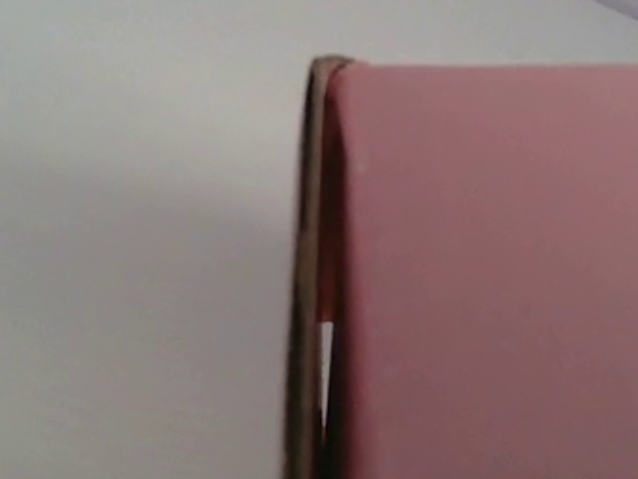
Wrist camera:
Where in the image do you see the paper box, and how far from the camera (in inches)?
x=637, y=375, 2.3 in
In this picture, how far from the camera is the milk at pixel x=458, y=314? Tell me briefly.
No milk in view, so I can't say.
